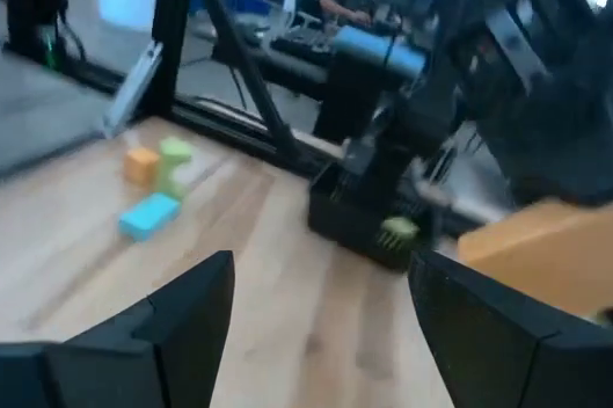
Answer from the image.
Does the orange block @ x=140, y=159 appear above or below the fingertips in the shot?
above
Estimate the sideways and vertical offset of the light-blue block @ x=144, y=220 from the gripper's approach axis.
14.6 centimeters to the left / 8.5 centimeters down
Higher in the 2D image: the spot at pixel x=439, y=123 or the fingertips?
the spot at pixel x=439, y=123
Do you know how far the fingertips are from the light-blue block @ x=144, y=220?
28.4 centimeters
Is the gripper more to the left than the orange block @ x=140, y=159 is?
no
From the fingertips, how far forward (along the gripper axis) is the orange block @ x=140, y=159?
30.5 centimeters
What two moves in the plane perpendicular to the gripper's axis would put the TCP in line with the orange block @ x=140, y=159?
17.3 centimeters to the left / 4.4 centimeters down
